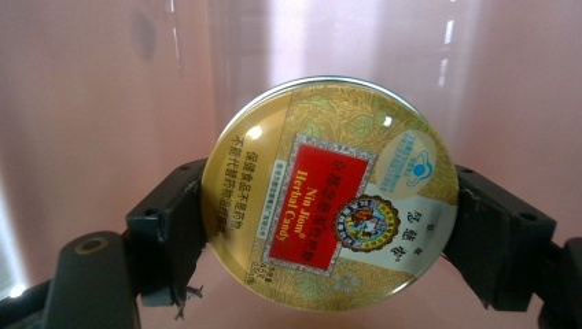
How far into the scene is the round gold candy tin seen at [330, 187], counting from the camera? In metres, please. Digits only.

0.077

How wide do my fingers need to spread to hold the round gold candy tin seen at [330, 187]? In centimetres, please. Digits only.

6.8

